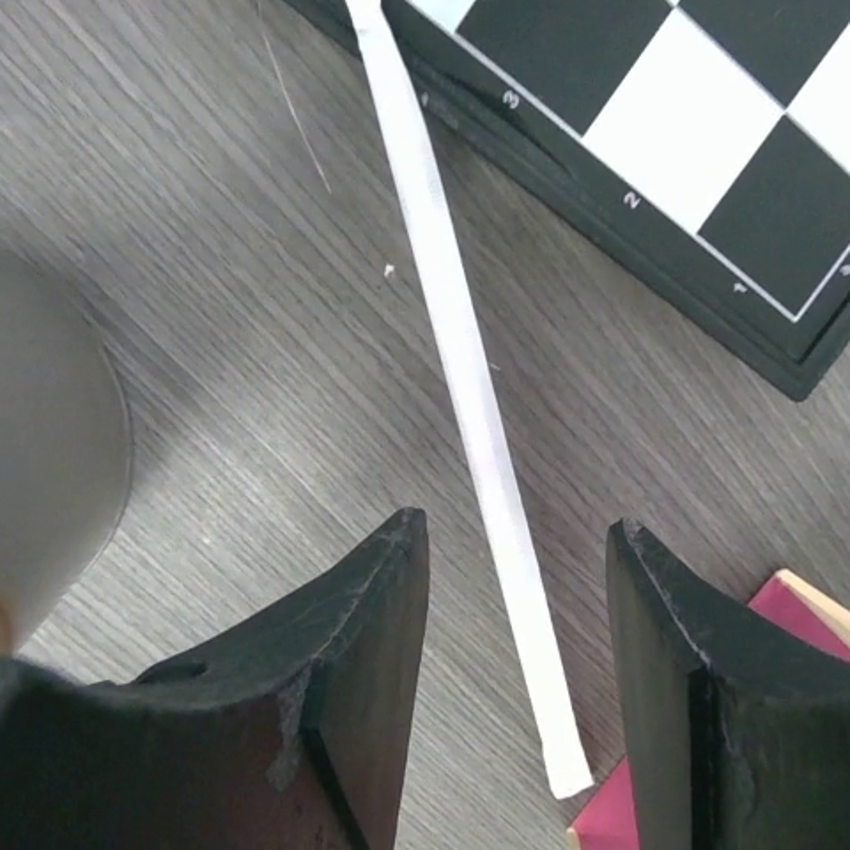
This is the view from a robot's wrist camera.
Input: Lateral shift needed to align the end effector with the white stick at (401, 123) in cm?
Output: 2.4 centimetres to the left
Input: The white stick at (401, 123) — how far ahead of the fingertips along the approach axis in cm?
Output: 7.3 centimetres
